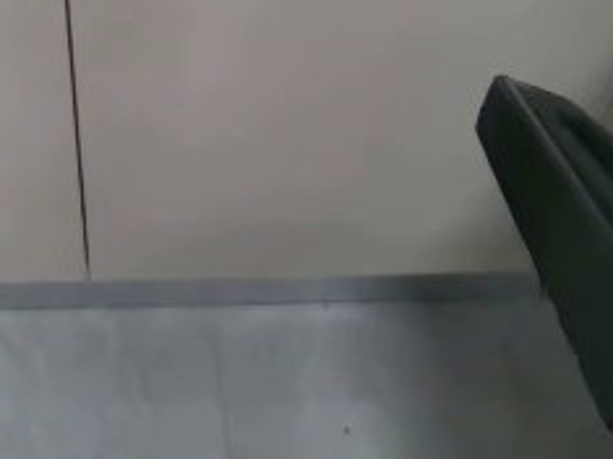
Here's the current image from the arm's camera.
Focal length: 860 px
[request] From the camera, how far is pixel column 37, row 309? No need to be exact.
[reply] 84 centimetres.
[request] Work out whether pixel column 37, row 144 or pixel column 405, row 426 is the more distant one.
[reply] Pixel column 405, row 426.
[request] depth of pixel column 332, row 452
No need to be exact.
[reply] 80 centimetres.
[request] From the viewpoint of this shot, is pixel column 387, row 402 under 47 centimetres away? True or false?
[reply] False.
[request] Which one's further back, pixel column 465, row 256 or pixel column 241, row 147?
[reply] Pixel column 465, row 256.
